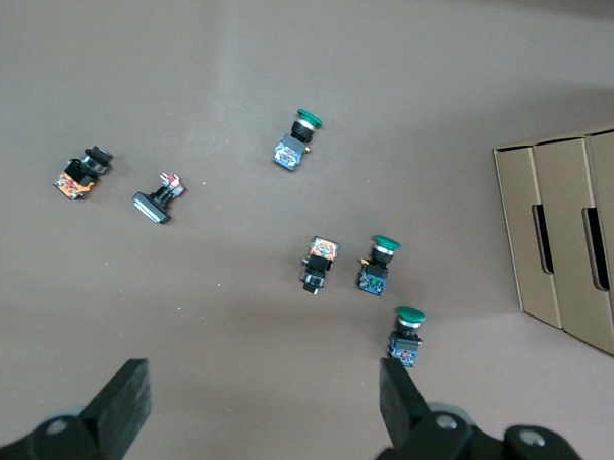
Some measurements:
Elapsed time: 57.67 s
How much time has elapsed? 57.67 s
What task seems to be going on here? Probably picking up and sorting small switch parts
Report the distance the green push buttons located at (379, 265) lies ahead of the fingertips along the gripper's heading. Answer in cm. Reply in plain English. 38cm more.
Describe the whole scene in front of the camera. Six small parts that look like push buttons or switches are scattered on a plain grey surface, three of them with green caps. A tan box-like object with dark slots stands at the right edge. Two dark gripper fingers reach in from the bottom of the picture.
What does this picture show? It shows a gripper's dark fingers over a grey surface with several small switch-like parts spread out and a tan slotted object to the right.
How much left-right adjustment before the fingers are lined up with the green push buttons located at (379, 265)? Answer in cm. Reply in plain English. Best guess: 14cm right.
